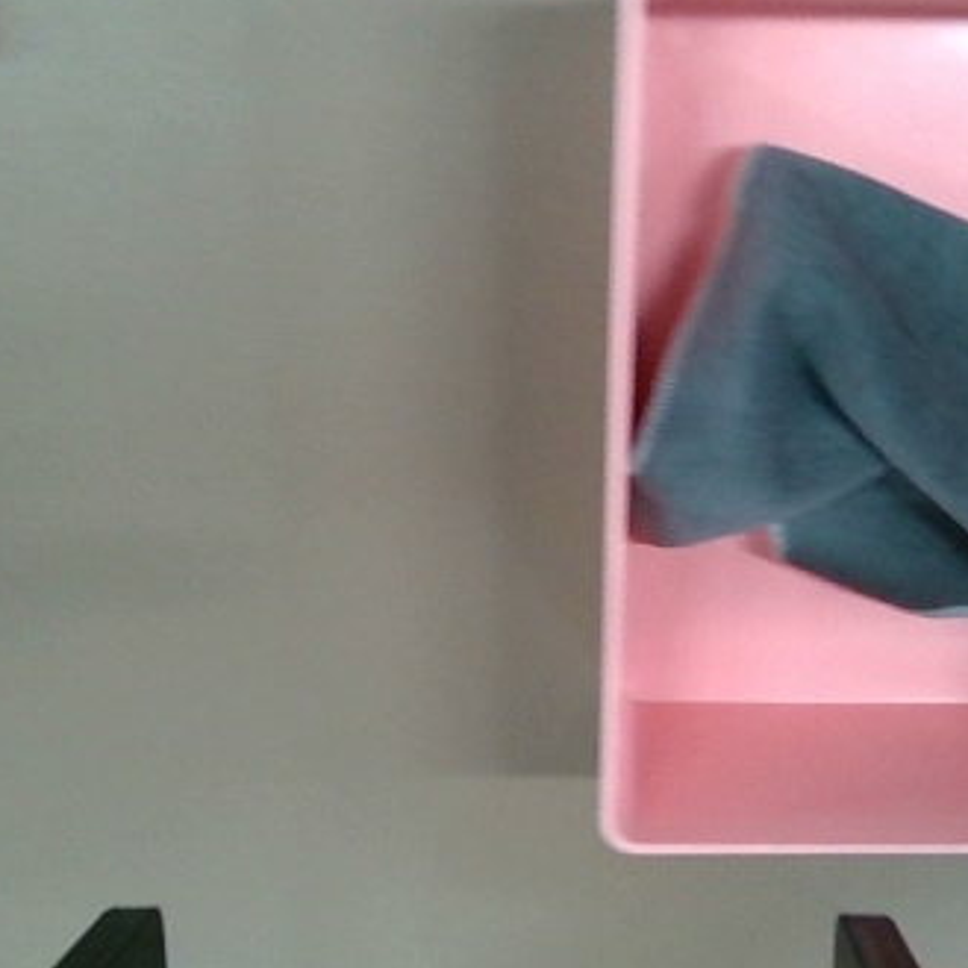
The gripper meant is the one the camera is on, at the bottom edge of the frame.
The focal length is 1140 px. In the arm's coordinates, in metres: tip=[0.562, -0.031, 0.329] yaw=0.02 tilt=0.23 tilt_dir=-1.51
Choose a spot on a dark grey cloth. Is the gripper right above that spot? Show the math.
Dark grey cloth: pixel (895, 381)
Going straight down, the gripper lands at: (543, 402)
Error right in the image ≈ 0.140 m
Error up in the image ≈ 0.013 m
Image right, in the arm's axes = (cos(yaw), sin(yaw)) = (cos(0.02), sin(0.02)) = (1.000, 0.020)
Image up, in the arm's axes = (-sin(yaw), cos(yaw)) = (-0.020, 1.000)
Move = error right × image right + error up × image up = 0.140 × (1.000, 0.020) + 0.013 × (-0.020, 1.000) = (0.140, 0.016) m
New position = tip + move = (0.562, -0.031) + (0.140, 0.016) = (0.702, -0.015) m
Distance to move = √(0.140² + 0.016²) = 0.141 m
Lined up (within 0.02 m)? 0.141 ≥ 0.02, so no
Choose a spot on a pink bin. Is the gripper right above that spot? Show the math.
Pink bin: pixel (904, 778)
Going straight down, the gripper lands at: (543, 402)
Error right in the image ≈ 0.149 m
Error up in the image ≈ -0.150 m
Image right, in the arm's axes = (cos(yaw), sin(yaw)) = (cos(0.02), sin(0.02)) = (1.000, 0.020)
Image up, in the arm's axes = (-sin(yaw), cos(yaw)) = (-0.020, 1.000)
Move = error right × image right + error up × image up = 0.149 × (1.000, 0.020) + (-0.150) × (-0.020, 1.000) = (0.152, -0.147) m
New position = tip + move = (0.562, -0.031) + (0.152, -0.147) = (0.714, -0.178) m
Distance to move = √(0.152² + (-0.147)²) = 0.211 m
Lined up (within 0.02 m)? 0.211 ≥ 0.02, so no
